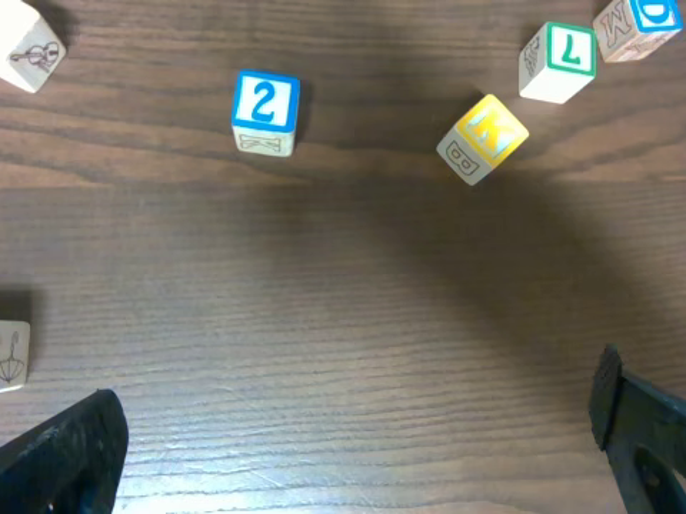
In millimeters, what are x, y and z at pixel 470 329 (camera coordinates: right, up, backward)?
(69, -39, -248)

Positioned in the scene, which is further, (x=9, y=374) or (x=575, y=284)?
(x=575, y=284)

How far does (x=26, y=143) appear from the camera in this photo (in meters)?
0.23

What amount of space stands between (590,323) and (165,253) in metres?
0.23

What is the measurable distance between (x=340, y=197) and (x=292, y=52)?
8.9 centimetres

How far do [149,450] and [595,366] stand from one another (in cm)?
23.4

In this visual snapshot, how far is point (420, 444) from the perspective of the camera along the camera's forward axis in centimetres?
23.3

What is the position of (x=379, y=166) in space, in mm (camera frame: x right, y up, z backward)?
(20, 50, -257)

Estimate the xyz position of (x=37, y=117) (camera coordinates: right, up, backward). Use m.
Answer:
(-0.155, 0.071, -0.236)

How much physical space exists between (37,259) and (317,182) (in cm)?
14.3

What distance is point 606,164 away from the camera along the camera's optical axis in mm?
277

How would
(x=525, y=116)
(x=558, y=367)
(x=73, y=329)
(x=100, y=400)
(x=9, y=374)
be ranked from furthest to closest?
(x=525, y=116) → (x=558, y=367) → (x=73, y=329) → (x=9, y=374) → (x=100, y=400)

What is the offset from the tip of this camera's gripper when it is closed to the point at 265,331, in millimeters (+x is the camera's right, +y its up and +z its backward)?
(-40, -3, -138)

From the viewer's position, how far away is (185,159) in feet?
0.80

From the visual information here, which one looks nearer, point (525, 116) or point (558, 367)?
point (558, 367)

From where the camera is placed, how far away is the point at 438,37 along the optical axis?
276mm

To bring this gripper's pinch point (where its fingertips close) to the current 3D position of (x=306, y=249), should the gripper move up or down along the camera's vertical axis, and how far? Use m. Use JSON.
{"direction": "up", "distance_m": 0.039}

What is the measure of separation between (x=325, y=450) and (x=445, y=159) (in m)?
0.17

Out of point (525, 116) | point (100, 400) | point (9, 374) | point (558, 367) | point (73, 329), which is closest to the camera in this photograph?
point (100, 400)

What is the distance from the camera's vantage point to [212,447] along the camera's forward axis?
0.723ft

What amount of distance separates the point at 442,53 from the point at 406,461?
230 millimetres

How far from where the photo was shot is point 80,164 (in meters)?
0.23

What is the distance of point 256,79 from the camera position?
22.3 cm

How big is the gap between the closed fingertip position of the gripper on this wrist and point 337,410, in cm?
14.3

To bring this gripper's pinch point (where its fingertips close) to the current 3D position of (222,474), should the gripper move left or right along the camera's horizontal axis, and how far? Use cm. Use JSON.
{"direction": "left", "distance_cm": 5.8}

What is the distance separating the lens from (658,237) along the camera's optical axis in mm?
273

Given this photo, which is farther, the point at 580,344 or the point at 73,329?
the point at 580,344
